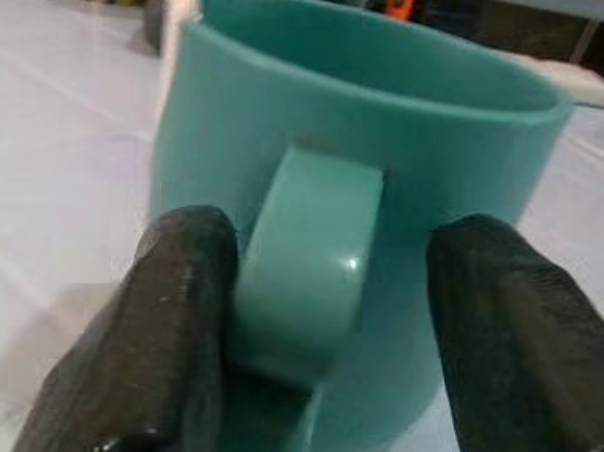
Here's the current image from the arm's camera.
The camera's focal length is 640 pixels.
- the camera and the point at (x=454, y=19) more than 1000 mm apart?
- no
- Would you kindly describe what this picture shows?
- The picture shows a close-up of a teal mug on a pale tiled surface, with its handle between the dark fingers of a gripper.
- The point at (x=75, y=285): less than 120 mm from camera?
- no
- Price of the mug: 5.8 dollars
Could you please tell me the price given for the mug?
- The mug's price is 5.8 dollars.
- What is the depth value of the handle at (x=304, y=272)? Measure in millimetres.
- 79 mm
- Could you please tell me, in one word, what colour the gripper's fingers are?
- Black
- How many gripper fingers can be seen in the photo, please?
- Two gripper fingers
